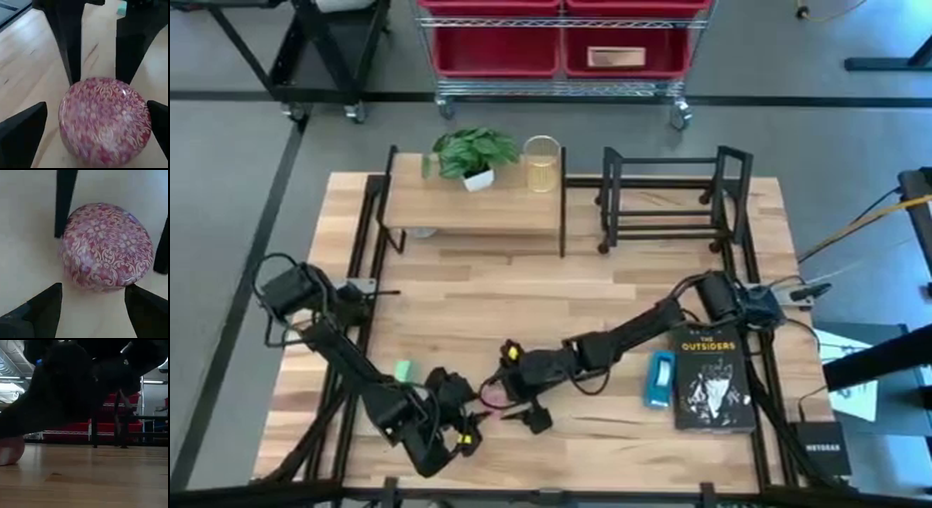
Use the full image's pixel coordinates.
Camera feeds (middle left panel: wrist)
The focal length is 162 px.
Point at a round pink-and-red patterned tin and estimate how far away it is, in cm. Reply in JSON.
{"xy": [107, 244], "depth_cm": 10.1}
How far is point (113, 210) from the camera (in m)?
0.115
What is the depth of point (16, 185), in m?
0.148
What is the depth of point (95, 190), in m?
0.167
